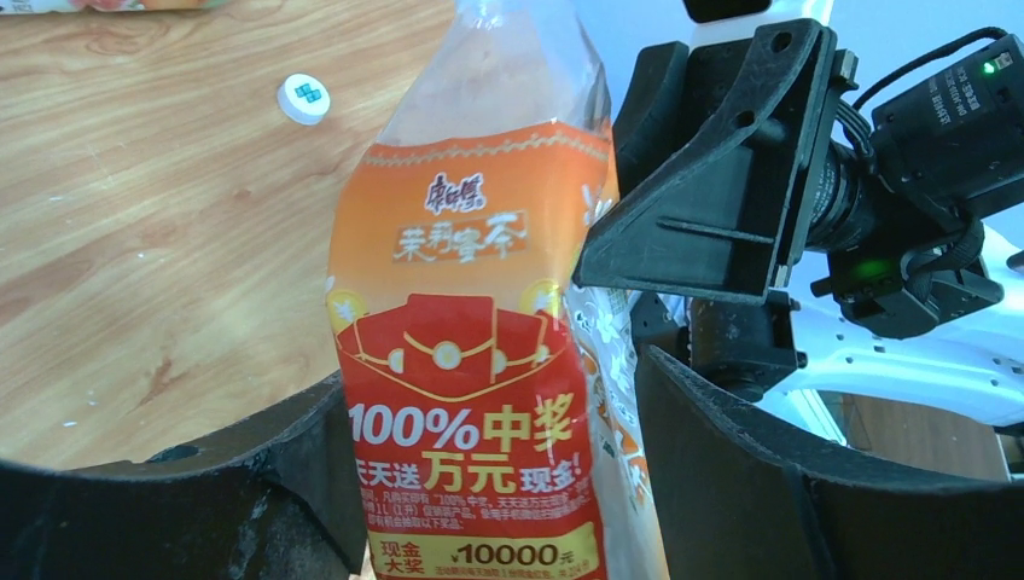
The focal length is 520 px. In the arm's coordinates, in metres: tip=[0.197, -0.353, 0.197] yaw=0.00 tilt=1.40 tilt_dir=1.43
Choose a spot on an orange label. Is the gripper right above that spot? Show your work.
Orange label: at (453, 488)
Where the gripper would land: (290, 442)
Error right in the image: about -0.035 m (measured parallel to the ground, though from here the point appears right of the landing spot)
Error up in the image: about -0.040 m
Image right, in the arm's axes = (cos(yaw), sin(yaw)) = (cos(0.00), sin(0.00)) = (1.000, 0.000)
Image up, in the arm's axes = (-sin(yaw), cos(yaw)) = (0.000, 1.000)
Move = error right * image right + error up * image up = -0.035 * (1.000, 0.000) + (-0.040) * (0.000, 1.000) = (-0.035, -0.040) m
Goal = tip + move = (0.197, -0.353) + (-0.035, -0.040) = (0.162, -0.393) m
Length of the move = sqrt((-0.035)^2 + (-0.040)^2) = 0.053 m
Lined up (within 0.02 m)? 0.053 >= 0.02, so no
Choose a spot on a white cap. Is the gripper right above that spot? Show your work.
White cap: at (303, 97)
Where the gripper would land: (290, 442)
Error right in the image: about -0.040 m (measured parallel to the ground, though from here the point appears right of the landing spot)
Error up in the image: about 0.209 m
Image right, in the arm's axes = (cos(yaw), sin(yaw)) = (cos(0.00), sin(0.00)) = (1.000, 0.000)
Image up, in the arm's axes = (-sin(yaw), cos(yaw)) = (0.000, 1.000)
Move = error right * image right + error up * image up = -0.040 * (1.000, 0.000) + 0.209 * (0.000, 1.000) = (-0.040, 0.209) m
Goal = tip + move = (0.197, -0.353) + (-0.040, 0.209) = (0.157, -0.144) m
Length of the move = sqrt((-0.040)^2 + 0.209^2) = 0.213 m
Lined up (within 0.02 m)? 0.213 >= 0.02, so no
